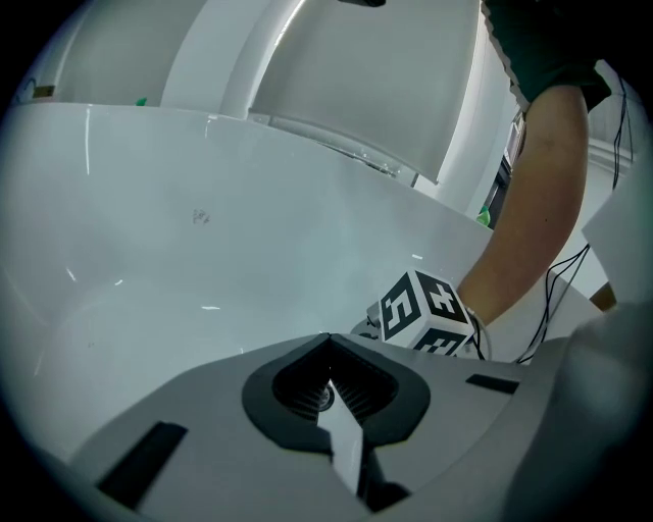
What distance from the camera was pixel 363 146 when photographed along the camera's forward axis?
44.5 centimetres

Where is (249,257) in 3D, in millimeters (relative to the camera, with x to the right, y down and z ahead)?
(-161, -7, 298)

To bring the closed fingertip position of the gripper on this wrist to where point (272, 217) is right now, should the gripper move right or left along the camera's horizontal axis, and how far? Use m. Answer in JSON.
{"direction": "left", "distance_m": 0.112}

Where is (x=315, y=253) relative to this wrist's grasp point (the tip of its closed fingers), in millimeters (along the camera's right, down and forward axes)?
(-33, -69, 206)

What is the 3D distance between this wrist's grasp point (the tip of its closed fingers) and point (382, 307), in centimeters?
7.7

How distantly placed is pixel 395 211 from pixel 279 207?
232mm

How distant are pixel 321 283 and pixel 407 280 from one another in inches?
8.77

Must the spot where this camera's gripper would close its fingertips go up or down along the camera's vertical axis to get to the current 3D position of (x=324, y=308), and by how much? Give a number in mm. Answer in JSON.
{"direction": "down", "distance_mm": 63}

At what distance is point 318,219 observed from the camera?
0.292 metres

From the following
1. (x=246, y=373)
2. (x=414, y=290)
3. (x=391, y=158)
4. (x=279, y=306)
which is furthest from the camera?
(x=391, y=158)

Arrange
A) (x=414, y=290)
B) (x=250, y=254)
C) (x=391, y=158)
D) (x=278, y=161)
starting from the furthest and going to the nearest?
(x=391, y=158) → (x=250, y=254) → (x=278, y=161) → (x=414, y=290)

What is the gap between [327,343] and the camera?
93 millimetres

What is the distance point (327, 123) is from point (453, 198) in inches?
21.57

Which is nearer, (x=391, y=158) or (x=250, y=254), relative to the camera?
(x=250, y=254)

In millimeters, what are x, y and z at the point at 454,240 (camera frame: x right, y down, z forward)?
(301, -50, 305)

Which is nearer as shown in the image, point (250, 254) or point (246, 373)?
point (246, 373)

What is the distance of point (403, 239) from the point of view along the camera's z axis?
0.320 m

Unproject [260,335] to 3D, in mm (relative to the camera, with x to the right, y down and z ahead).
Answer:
(-174, 195, 359)

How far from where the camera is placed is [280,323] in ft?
1.187

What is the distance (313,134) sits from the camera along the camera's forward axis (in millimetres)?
435

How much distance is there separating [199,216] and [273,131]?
0.219 metres

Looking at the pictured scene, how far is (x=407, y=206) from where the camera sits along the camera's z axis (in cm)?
29.2

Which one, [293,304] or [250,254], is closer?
[250,254]

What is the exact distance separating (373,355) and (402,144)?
64.6 cm

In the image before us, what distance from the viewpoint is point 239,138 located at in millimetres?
212

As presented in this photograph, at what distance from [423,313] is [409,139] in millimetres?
626

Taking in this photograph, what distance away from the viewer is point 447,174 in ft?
1.640
